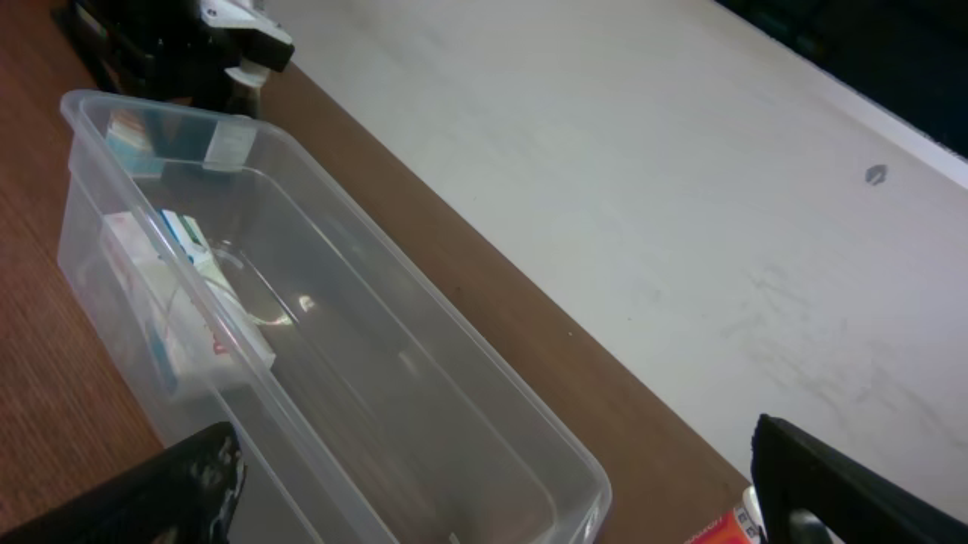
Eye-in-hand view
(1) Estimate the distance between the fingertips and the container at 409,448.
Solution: about 23.9 cm
